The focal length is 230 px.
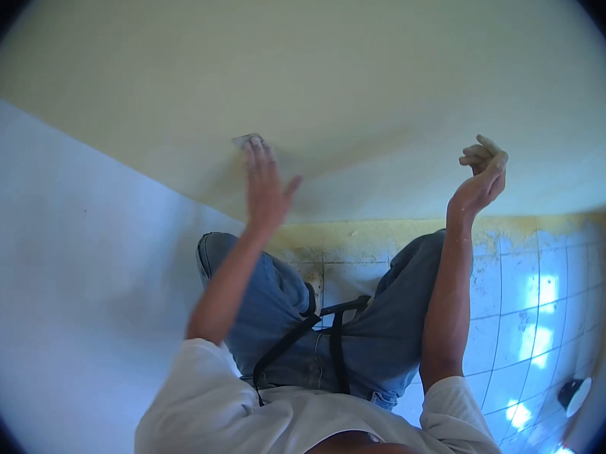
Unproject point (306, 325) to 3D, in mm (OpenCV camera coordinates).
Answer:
(7, 208, 460)

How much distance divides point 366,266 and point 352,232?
17.0 centimetres

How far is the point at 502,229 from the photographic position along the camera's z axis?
2.706 feet

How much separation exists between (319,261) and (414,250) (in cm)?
66.4

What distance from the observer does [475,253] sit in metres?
0.852

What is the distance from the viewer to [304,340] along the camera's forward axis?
0.437m

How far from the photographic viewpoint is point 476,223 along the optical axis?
0.887 metres

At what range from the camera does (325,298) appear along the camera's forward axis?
105.0cm

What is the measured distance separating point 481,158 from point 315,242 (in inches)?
33.82

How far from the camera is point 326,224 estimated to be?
1.101 metres

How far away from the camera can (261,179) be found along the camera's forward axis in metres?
0.462

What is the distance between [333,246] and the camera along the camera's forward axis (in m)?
1.062

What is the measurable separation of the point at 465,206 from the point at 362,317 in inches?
11.92

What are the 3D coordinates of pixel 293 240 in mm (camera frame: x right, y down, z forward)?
(-46, 67, 1123)

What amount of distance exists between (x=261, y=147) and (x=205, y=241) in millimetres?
266

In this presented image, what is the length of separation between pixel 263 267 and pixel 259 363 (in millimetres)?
233

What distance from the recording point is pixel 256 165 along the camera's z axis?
45.9 cm

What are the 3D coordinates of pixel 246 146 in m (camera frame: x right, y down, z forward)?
(-0.114, -0.164, 0.442)
